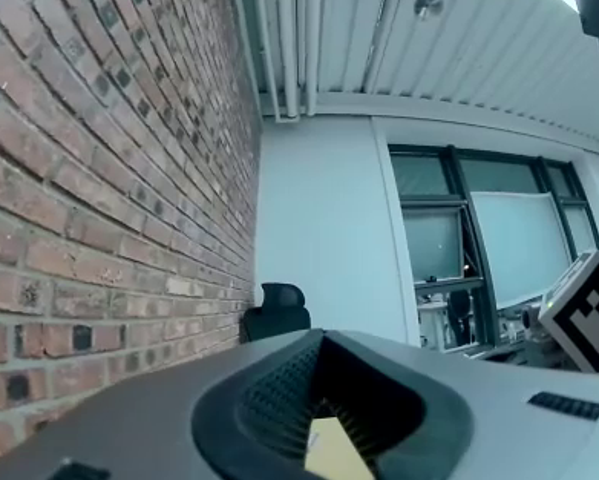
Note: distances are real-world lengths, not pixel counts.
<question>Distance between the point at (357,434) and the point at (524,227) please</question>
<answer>10.5 feet.</answer>
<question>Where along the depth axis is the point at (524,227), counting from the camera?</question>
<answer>6.5 feet.</answer>
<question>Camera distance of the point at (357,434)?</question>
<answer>0.3 feet.</answer>
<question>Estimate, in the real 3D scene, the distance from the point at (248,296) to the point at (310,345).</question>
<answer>4.5 feet.</answer>
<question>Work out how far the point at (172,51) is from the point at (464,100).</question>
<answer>9.0 feet.</answer>
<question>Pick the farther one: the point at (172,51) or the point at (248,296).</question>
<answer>The point at (248,296).</answer>
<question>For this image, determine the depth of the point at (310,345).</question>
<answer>0.3 feet.</answer>
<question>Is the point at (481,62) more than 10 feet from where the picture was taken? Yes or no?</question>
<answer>No.</answer>
